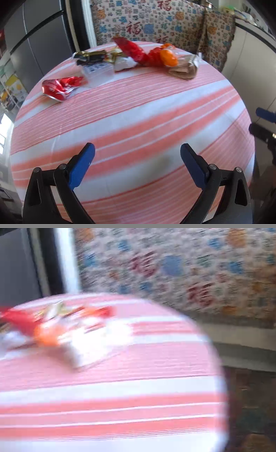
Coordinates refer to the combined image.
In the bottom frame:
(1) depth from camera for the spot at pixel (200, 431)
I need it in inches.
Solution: 7.1 in or so.
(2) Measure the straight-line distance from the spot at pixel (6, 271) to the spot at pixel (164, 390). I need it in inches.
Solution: 41.5 in or so.
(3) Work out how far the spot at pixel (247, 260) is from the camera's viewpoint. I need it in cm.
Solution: Close to 76.3 cm.
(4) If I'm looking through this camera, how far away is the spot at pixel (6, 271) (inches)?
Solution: Around 35.9 in.
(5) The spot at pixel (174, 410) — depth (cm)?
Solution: Approximately 20.4 cm.
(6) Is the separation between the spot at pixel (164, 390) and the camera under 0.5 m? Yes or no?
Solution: Yes.
